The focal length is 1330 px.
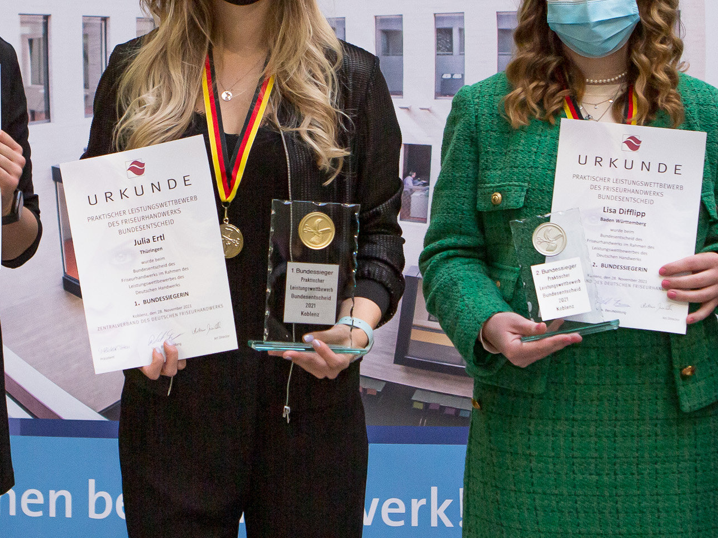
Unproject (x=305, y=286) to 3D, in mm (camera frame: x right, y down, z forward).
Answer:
(-77, 23, 1870)

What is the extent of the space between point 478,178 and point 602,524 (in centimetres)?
56

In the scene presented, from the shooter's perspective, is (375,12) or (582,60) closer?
(582,60)

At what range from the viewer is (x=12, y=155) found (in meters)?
1.93

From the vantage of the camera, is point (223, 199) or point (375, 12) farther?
point (375, 12)

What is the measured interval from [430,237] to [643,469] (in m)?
0.48

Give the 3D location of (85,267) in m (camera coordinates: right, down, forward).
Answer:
(-0.40, 0.00, 1.90)

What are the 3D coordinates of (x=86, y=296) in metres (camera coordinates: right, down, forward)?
(-0.40, 0.04, 1.92)

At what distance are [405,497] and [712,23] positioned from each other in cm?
154

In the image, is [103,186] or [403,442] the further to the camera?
[403,442]

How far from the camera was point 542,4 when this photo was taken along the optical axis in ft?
7.02

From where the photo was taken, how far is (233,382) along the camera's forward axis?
6.34 ft

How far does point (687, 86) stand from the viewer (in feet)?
7.08

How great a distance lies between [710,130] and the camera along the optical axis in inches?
84.5

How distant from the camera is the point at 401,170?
3.16 m

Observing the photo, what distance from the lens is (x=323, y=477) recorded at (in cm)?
198

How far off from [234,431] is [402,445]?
1.90 m

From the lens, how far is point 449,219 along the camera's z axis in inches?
85.6

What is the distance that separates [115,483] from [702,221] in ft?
7.20

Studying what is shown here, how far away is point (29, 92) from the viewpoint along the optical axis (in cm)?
371

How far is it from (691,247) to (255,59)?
0.72 metres
